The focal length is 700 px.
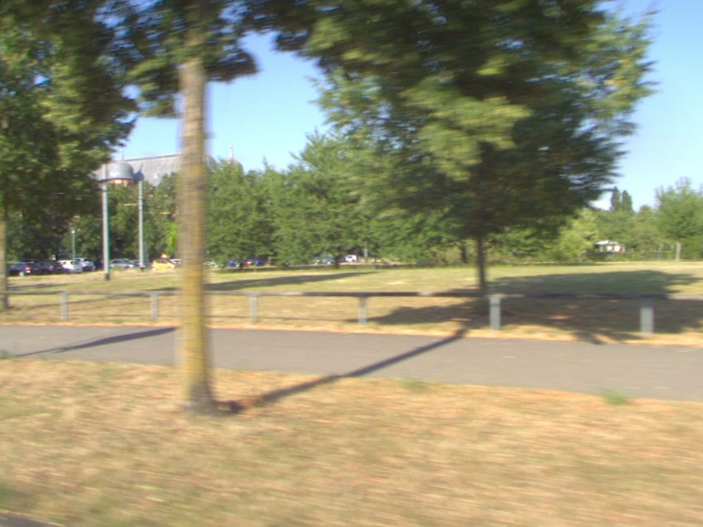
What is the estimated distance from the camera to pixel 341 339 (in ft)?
37.8

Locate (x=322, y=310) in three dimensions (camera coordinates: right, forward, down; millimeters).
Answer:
(-672, 15864, 1036)

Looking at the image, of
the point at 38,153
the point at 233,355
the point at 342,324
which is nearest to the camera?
the point at 233,355

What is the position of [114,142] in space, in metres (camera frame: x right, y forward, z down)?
(-6.58, 18.95, -3.25)

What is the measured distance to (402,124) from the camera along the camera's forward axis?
12.0 metres

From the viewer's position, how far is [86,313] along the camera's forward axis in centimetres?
1636

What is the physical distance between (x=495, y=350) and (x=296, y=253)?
3639 centimetres

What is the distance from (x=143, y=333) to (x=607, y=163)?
909cm

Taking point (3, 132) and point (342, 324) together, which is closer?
point (342, 324)

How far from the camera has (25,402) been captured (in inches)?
279

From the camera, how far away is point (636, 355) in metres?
9.54

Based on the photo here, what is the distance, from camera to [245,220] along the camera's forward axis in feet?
186

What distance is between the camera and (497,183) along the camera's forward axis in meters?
12.3

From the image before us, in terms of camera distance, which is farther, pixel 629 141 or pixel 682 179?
pixel 682 179

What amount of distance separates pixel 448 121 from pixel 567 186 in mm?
6338

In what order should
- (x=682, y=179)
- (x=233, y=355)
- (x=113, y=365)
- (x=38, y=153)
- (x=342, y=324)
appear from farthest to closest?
(x=682, y=179) > (x=38, y=153) > (x=342, y=324) > (x=233, y=355) > (x=113, y=365)

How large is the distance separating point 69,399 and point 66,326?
7.50 metres

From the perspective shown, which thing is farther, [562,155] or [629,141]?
[629,141]

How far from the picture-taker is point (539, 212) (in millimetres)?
13531

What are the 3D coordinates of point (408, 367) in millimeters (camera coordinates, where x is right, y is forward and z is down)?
(720, 8915, 1283)

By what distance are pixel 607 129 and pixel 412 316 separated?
4938 mm

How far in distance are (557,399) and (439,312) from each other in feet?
25.0

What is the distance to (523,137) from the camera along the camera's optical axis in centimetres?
1163
